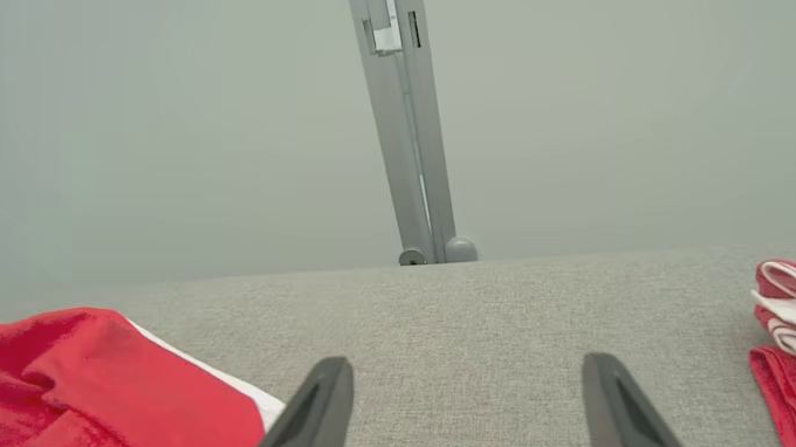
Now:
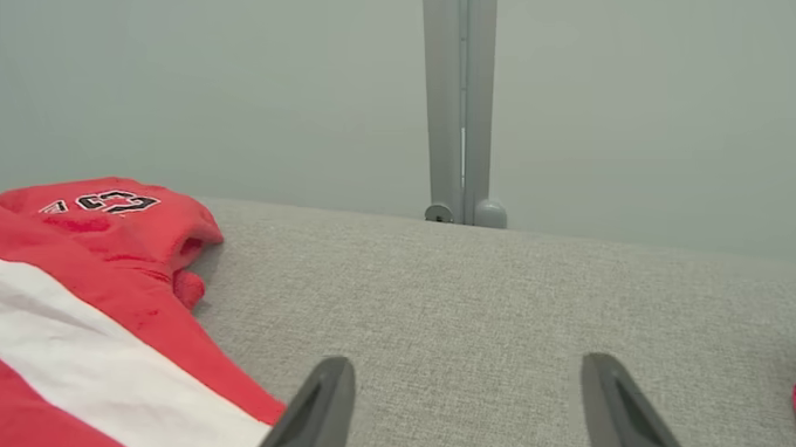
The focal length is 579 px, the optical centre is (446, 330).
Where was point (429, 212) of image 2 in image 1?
[402, 258]
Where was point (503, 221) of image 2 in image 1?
[474, 254]
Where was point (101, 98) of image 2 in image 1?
[77, 205]
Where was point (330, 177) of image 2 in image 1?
[305, 241]
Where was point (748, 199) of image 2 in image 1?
[695, 195]
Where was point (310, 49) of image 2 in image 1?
[267, 128]
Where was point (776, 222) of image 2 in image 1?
[725, 211]
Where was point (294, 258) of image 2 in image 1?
[285, 319]
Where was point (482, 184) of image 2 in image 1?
[448, 223]
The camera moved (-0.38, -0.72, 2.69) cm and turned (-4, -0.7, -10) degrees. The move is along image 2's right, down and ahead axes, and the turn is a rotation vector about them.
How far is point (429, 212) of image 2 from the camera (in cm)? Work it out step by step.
Same point in image 1: (402, 258)
Lens distortion: small
Without the rotation = (402, 258) rotated by (4, 0.7, 10) degrees = (425, 211)
Shift in x = 425 − 429 = -4 px, too small to triangulate
Estimated depth ≈ 66.1 cm
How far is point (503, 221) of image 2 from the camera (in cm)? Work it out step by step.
Same point in image 1: (474, 254)
Lens distortion: small
Without the rotation = (474, 254) rotated by (4, 0.7, 10) degrees = (498, 219)
Shift in x = 498 − 503 = -5 px, too small to triangulate
Estimated depth ≈ 64.8 cm
